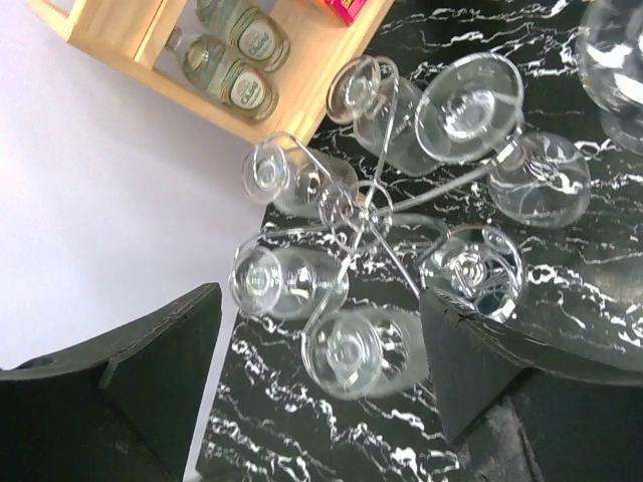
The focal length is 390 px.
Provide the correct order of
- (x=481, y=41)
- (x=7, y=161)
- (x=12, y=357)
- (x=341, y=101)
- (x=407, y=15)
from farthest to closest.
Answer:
(x=407, y=15) → (x=481, y=41) → (x=12, y=357) → (x=7, y=161) → (x=341, y=101)

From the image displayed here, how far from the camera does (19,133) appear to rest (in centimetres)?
47.5

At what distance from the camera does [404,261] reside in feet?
2.050

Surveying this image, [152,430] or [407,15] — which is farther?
[407,15]

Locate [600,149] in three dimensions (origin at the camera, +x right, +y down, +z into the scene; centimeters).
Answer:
(35.7, -12.3, 49.8)

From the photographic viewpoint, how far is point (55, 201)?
0.519 m

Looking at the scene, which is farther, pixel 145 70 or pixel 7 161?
pixel 7 161

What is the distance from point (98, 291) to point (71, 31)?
0.394 m

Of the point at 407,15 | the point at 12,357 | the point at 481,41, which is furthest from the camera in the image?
the point at 407,15

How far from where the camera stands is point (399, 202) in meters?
0.649

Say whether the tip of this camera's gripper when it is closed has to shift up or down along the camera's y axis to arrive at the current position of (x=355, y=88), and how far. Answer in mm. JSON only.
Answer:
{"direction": "up", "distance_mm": 146}

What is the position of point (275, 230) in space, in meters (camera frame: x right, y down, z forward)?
(-0.096, -0.029, 0.798)

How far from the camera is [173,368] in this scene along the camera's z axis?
0.102m

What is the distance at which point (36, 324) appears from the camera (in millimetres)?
527

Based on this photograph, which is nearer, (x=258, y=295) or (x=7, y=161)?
(x=258, y=295)

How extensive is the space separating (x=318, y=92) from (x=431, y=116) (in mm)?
277

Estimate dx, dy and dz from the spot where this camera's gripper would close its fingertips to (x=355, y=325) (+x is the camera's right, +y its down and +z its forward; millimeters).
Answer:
(27, 44, 159)

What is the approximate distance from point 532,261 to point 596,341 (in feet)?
0.389

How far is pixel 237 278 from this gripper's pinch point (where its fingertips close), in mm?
203

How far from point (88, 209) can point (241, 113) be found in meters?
0.258

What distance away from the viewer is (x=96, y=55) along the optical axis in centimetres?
32.0

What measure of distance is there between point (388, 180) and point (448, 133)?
1.356 feet

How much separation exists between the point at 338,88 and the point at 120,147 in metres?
0.393

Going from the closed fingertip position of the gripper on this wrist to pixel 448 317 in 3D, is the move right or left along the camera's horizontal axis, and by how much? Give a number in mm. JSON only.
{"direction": "right", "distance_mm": 39}

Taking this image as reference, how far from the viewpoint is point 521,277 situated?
1.711ft

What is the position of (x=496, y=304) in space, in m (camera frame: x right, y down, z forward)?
(0.238, 0.082, 0.533)

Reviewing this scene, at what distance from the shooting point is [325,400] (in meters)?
0.659
